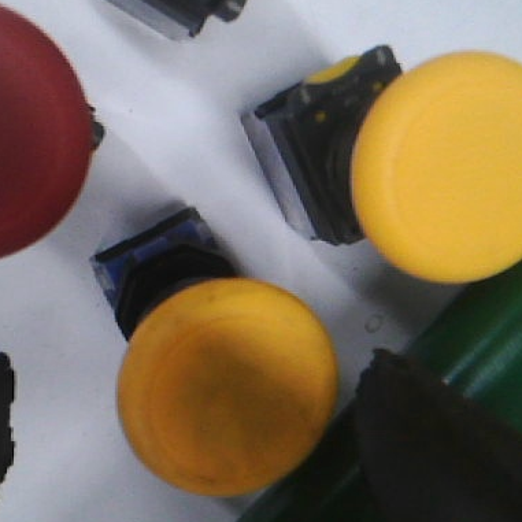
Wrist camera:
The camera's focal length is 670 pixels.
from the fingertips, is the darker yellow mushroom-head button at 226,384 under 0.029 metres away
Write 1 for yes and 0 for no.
1
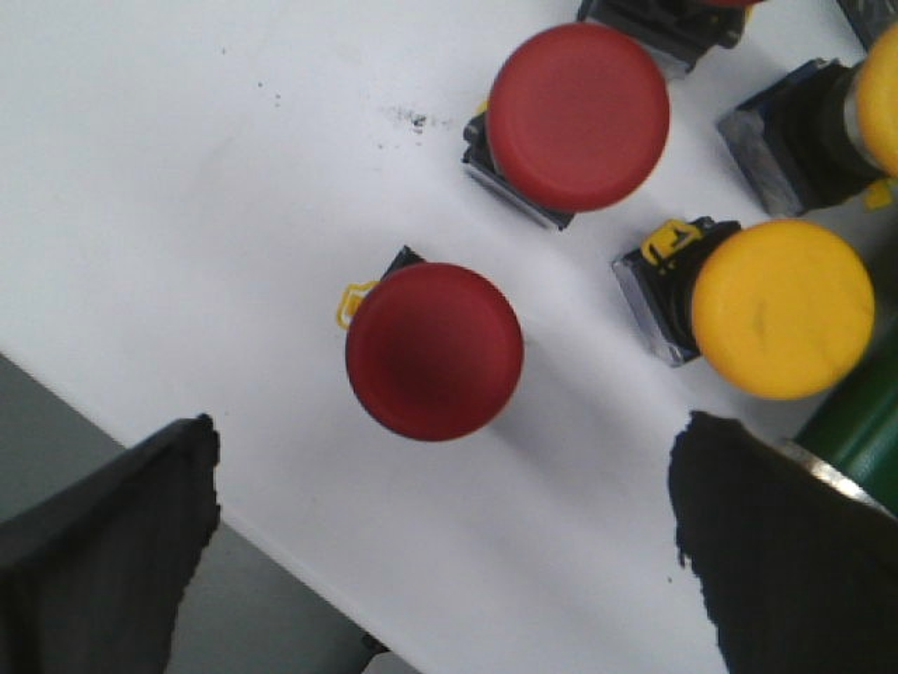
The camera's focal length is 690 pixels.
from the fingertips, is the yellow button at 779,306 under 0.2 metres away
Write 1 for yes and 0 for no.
1
